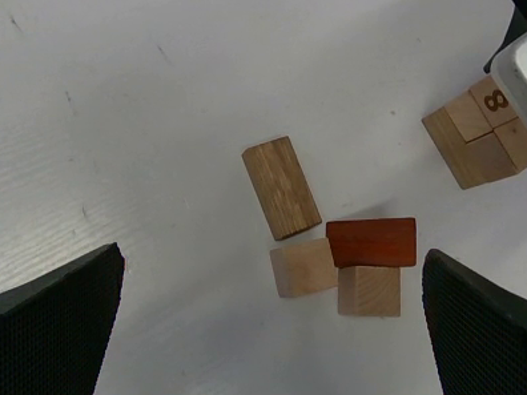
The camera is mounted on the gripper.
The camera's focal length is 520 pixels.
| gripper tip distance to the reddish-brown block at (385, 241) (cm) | 18.4 |
